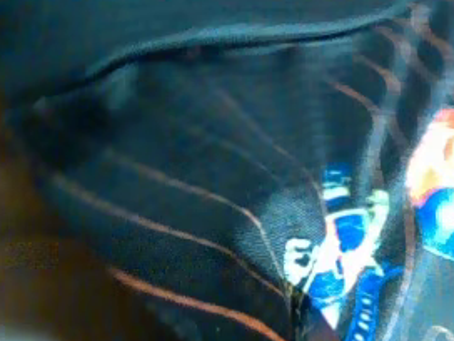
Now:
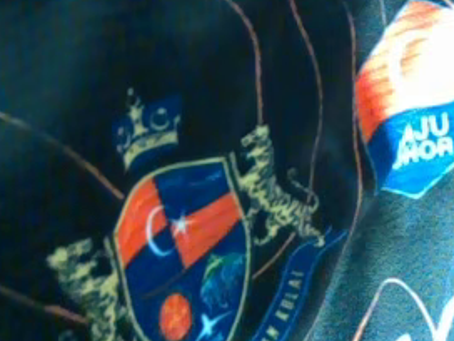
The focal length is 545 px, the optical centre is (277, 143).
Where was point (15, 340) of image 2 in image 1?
on the gripper
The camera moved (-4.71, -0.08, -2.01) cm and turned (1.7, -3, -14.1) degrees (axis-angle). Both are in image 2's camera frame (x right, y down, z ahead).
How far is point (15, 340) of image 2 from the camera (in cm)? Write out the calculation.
In image 1: it moves with the camera, so can't triangulate
Estimated depth ≈ 8.0 cm
